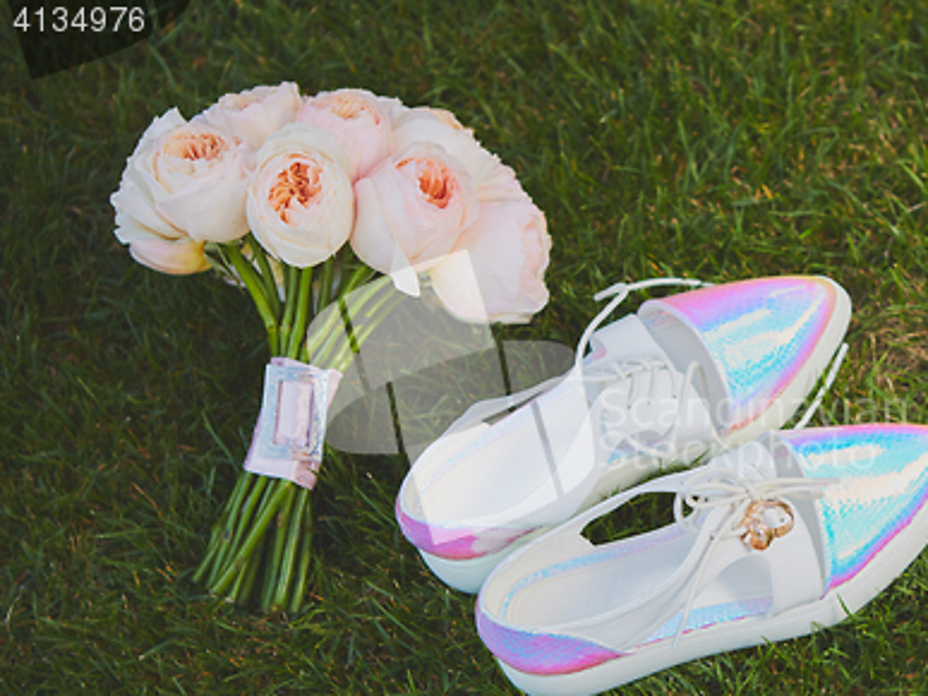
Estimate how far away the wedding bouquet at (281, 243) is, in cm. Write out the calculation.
Opposite edges: (291, 83), (291, 608)
Actual size across the view ≈ 22.1 cm
Apparent size = 608 − 83 = 525 px
Focal length ≈ 2680 px
Depth = focal length × actual size ÷ apparent size = 2680 × 22.1 ÷ 525 = 112.8 cm
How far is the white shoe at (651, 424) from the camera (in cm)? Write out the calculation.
Opposite edges: (403, 532), (848, 293)
Actual size across the view ≈ 22.8 cm
Apparent size = √((848 − 403)² + (532 − 293)²) = 505 px
Depth = focal length × actual size ÷ apparent size = 2680 × 22.8 ÷ 505 = 121.0 cm
